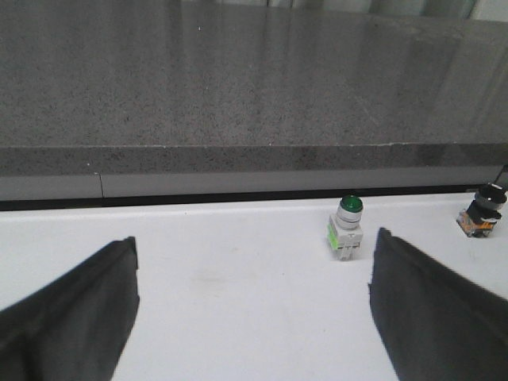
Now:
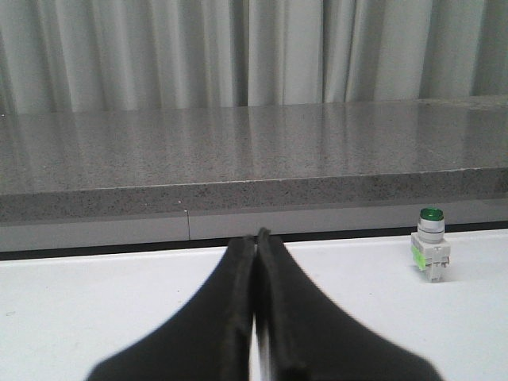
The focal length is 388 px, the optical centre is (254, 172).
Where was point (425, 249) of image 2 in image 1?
[340, 236]
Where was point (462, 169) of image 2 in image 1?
[390, 143]
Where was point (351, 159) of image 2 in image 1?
[284, 117]
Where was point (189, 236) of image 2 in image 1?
[103, 195]
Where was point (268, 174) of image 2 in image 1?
[193, 135]
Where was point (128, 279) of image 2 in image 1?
[31, 251]
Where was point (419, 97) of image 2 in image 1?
[369, 10]
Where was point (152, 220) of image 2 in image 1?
[56, 180]
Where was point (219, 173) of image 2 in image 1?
[136, 129]
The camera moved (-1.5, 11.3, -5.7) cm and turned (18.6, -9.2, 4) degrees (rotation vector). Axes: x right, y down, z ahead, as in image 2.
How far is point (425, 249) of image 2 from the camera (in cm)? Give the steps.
In image 1: (340, 236)
Lens distortion: small
Without the rotation = (340, 236) rotated by (-18.6, 9.2, -4) degrees = (434, 376)
Disparity in y = 376 - 249 = 127 px
Pixels from centre = 376 - 172 = 204 px
Depth = (focal length × move down - pixels from centre × move ahead) / disparity = (388 × 11.3 - 204 × (-5.7)) / 127 = (4384.4 - (-1162.8)) / 127 = 5547.2 / 127 = 43.7 cm
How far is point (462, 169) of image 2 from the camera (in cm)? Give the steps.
In image 1: (390, 143)
Lens distortion: small
Without the rotation = (390, 143) rotated by (-18.6, 9.2, -4) degrees = (472, 261)
Disparity in y = 261 - 169 = 92 px
Pixels from centre = 261 - 172 = 89 px
Depth = (focal length × move down - pixels from centre × move ahead) / disparity = (388 × 11.3 - 89 × (-5.7)) / 92 = (4384.4 - (-507.3)) / 92 = 4891.7 / 92 = 53.2 cm
